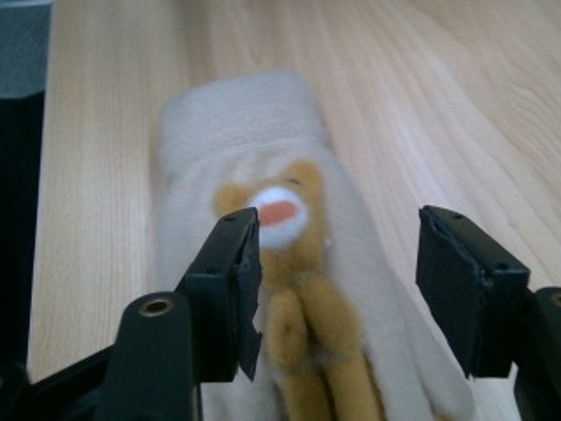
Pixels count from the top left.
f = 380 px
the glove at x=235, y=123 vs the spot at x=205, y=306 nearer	the spot at x=205, y=306
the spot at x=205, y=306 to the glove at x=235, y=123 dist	0.111 m
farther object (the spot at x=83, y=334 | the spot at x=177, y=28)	the spot at x=177, y=28
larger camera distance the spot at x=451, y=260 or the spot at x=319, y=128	the spot at x=319, y=128
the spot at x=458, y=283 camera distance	0.076 m
